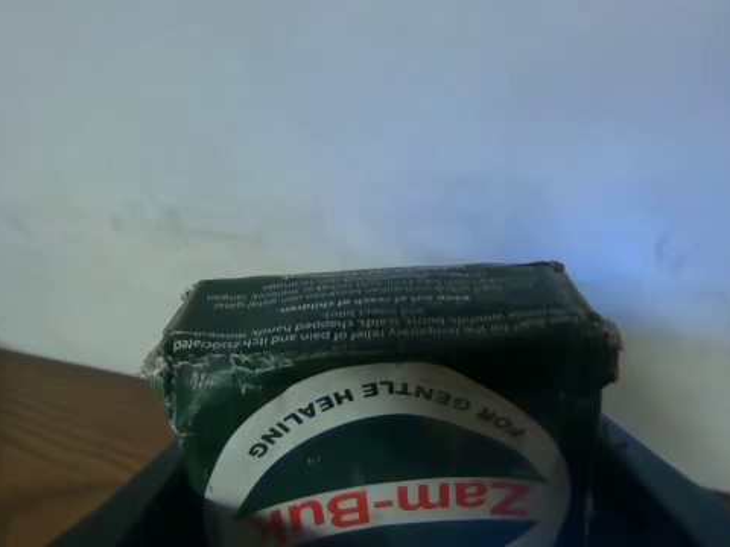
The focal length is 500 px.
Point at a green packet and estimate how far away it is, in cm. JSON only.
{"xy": [377, 392], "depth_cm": 6.4}
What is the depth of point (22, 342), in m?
0.357
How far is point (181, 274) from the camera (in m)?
0.256
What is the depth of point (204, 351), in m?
0.064
